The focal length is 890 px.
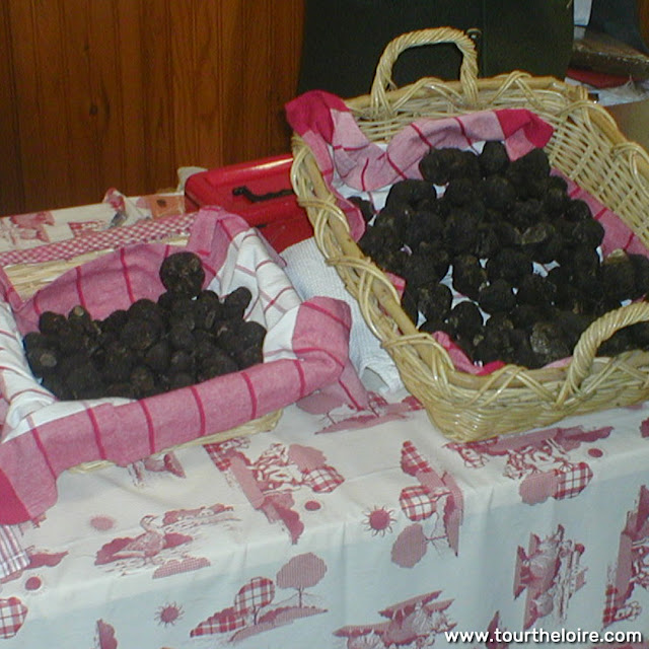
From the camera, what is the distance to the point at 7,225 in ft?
3.63

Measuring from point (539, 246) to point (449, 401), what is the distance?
27 cm

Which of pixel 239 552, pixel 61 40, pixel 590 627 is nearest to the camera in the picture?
pixel 239 552

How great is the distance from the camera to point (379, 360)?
0.88 metres

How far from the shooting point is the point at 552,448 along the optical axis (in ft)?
2.65

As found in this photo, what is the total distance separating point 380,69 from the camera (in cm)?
102

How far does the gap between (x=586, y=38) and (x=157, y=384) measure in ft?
5.47

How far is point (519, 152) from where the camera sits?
1.05 meters

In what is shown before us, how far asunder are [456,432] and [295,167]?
0.33 metres

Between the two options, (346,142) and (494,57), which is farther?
(494,57)

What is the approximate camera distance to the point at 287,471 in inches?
30.3

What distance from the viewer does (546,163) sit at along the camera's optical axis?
1006 mm

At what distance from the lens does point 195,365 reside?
2.62ft

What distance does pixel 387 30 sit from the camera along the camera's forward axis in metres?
1.48

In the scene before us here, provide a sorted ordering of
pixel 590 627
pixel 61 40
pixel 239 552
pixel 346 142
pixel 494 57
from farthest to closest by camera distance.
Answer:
pixel 61 40, pixel 494 57, pixel 346 142, pixel 590 627, pixel 239 552

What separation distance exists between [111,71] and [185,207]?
0.99 m

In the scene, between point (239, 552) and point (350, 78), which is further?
point (350, 78)

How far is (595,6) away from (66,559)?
76.0 inches

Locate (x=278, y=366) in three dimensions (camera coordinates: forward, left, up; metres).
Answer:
(0.76, 0.04, -0.04)

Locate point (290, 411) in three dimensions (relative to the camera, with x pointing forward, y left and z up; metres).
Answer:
(0.85, 0.03, -0.08)

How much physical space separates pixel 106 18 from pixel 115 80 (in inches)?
5.4

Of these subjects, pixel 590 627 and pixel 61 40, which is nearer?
pixel 590 627

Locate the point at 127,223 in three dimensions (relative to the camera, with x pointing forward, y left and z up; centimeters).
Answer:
(112, 25, 13)
